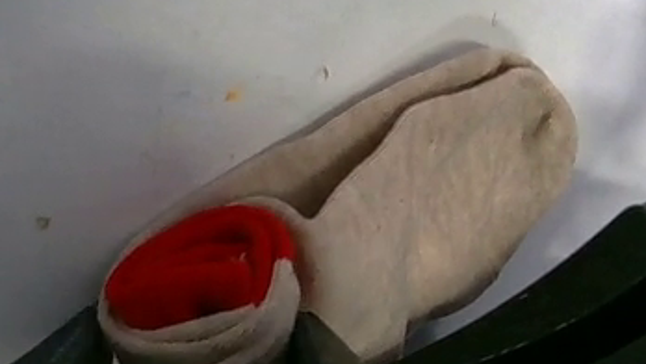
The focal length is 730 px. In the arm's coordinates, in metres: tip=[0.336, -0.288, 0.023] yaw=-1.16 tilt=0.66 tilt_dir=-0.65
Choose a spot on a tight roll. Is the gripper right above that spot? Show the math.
Tight roll: at (212, 342)
Spot straight below the gripper: (198, 323)
Gap right in the picture: about -0.005 m
Gap up in the picture: about 0.008 m, after correcting for the viewing angle (in raw pixels, the point is below the landing spot)
Picture right, in the arm's axes = (cos(yaw), sin(yaw)) = (cos(-1.16), sin(-1.16)) = (0.399, -0.917)
Picture up, in the arm's axes = (-sin(yaw), cos(yaw)) = (0.917, 0.399)
Move = gap right * picture right + gap up * picture up = -0.005 * (0.399, -0.917) + 0.008 * (0.917, 0.399) = (0.005, 0.008) m
Target = tip + move = (0.336, -0.288) + (0.005, 0.008) = (0.341, -0.280) m
Length of the move = sqrt(0.005^2 + 0.008^2) = 0.009 m
Lined up (within 0.02 m)? 0.009 < 0.02, so yes
